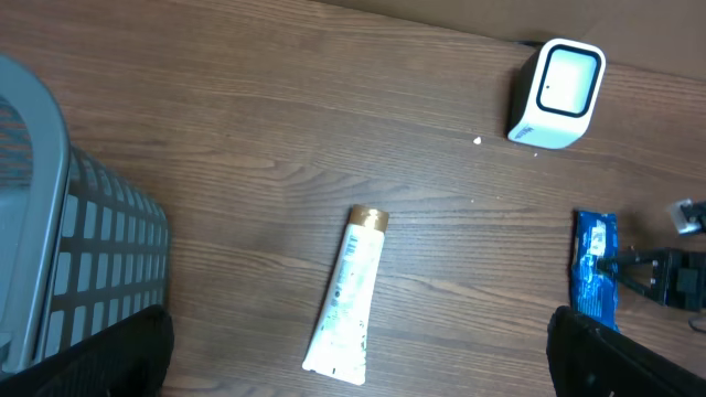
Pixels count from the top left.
How far do you have to raise or lower the gripper, in its own frame, to point straight at the tube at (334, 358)?
down 292 mm
How far is the tube laterally from where the fingertips are?
left 24 mm
Along the tool's pointing axis, how far past the tip is the tube?
233 mm
How far should the end effector advance along its axis to be level with the grey basket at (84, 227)?
137 mm
